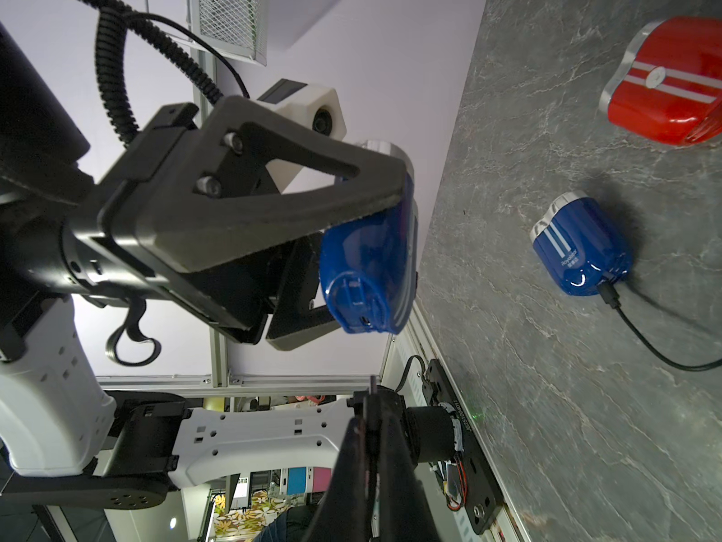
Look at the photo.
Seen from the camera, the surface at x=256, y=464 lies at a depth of 13.9 in.
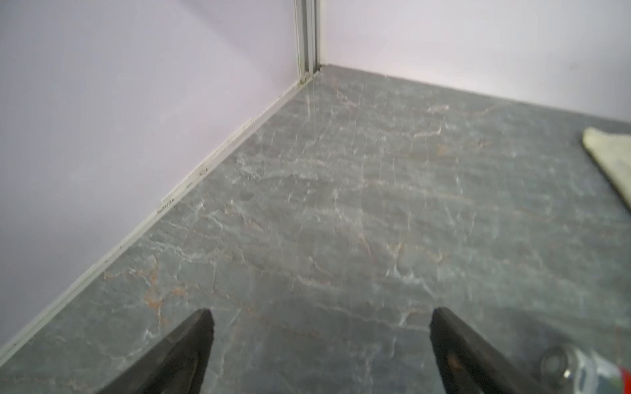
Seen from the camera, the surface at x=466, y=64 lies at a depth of 14.2 in.
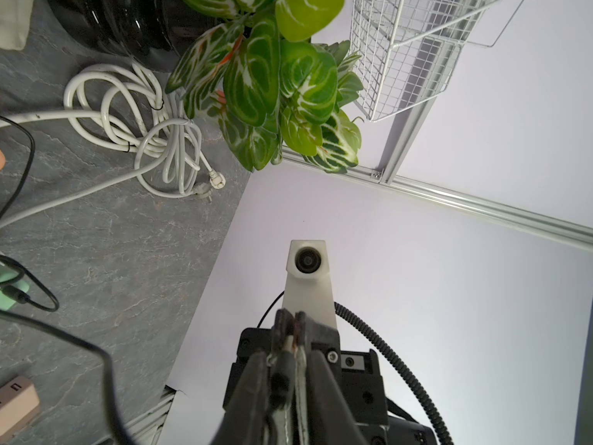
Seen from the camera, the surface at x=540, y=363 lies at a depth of 25.9 in.
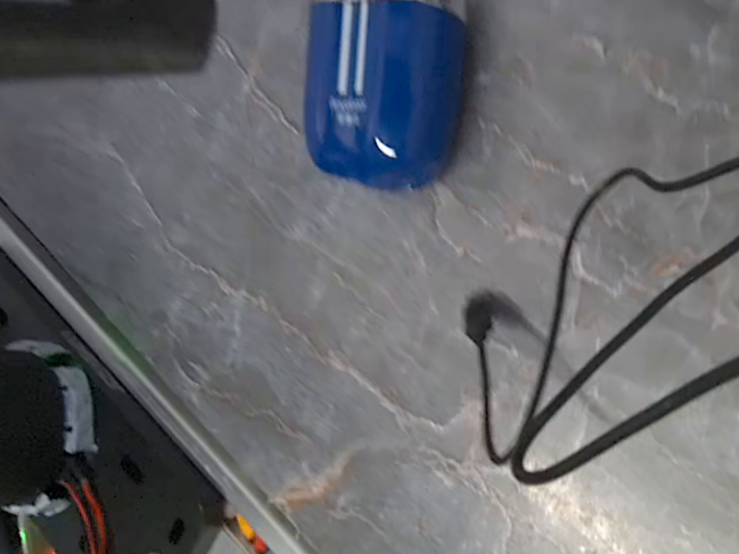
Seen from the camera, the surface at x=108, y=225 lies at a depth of 15.8 in.
